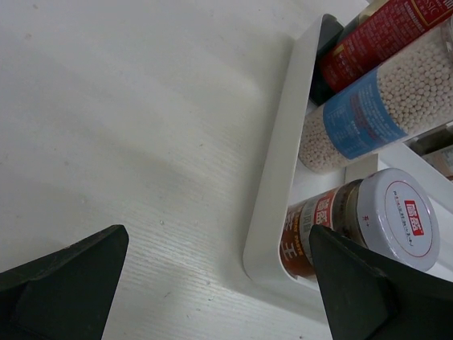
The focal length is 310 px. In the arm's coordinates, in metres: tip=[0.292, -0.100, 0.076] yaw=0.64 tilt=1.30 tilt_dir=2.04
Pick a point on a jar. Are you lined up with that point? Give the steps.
Jar: pixel (435, 82)
Where the gripper would land if it went straight down: (167, 254)
Gap right in the image ≈ 0.113 m
Gap up in the image ≈ 0.093 m
Image right, in the arm's axes = (cos(yaw), sin(yaw)) = (cos(0.64), sin(0.64)) = (0.802, 0.597)
Image up, in the arm's axes = (-sin(yaw), cos(yaw)) = (-0.597, 0.802)
Move = gap right × image right + gap up × image up = 0.113 × (0.802, 0.597) + 0.093 × (-0.597, 0.802) = (0.035, 0.142) m
Target = tip + move = (0.292, -0.100) + (0.035, 0.142) = (0.327, 0.042) m
Length of the move = √(0.035² + 0.142²) = 0.146 m
Lined up (within 0.02 m)? 0.146 ≥ 0.02, so no
